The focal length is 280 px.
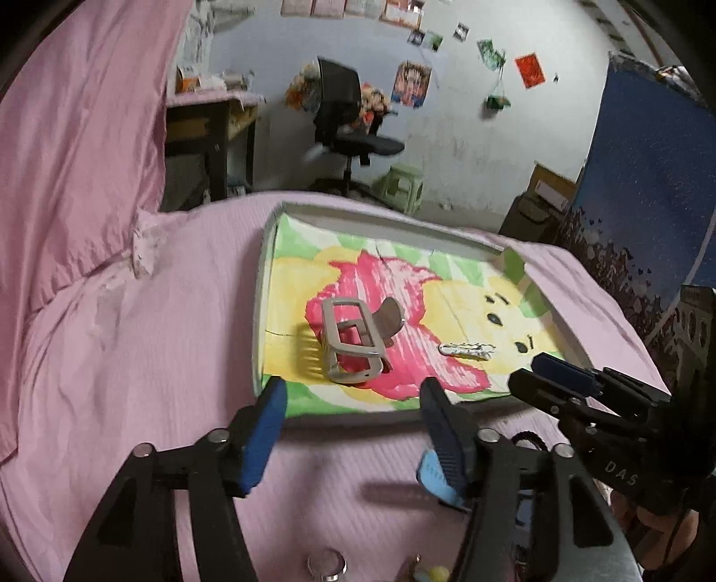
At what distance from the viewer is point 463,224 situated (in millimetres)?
2034

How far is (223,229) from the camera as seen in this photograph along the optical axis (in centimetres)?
29.5

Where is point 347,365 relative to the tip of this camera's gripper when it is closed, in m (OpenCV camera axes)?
(-0.004, 0.000, 0.046)

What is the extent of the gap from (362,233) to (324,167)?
1748 mm

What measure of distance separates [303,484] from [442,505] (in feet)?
0.28

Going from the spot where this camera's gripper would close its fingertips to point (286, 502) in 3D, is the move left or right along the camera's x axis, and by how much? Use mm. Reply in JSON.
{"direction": "left", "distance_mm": 35}

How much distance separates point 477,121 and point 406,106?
650 millimetres

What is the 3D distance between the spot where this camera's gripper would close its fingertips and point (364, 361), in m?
0.05

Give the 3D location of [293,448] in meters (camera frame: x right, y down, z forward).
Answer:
(-0.034, 0.078, 0.140)

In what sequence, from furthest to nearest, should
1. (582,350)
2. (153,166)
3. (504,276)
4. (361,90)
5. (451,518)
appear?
(361,90)
(153,166)
(504,276)
(582,350)
(451,518)

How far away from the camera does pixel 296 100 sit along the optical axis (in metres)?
1.39

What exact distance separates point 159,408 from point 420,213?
6.820 feet

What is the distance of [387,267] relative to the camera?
0.30 metres

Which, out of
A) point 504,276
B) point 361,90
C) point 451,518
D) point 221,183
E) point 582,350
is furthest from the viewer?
point 361,90

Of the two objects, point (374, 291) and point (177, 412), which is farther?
point (374, 291)

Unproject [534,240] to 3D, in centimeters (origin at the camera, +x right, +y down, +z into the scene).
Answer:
(98.0, -38.9, 122.0)

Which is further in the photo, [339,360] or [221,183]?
[221,183]

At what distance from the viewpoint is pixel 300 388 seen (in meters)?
0.15

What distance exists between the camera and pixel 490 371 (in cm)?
22.2

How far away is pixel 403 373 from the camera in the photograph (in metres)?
0.20

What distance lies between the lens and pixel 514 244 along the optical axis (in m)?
0.53

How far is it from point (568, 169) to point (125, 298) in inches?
143.18

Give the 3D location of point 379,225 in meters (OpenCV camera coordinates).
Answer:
(0.032, -0.110, 0.337)

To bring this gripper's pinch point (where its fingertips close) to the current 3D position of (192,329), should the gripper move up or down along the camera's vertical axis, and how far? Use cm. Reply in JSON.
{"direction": "up", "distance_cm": 2.1}

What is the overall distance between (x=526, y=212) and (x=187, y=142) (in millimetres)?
1583

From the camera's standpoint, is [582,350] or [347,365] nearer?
[347,365]

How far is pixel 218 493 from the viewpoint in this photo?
50mm
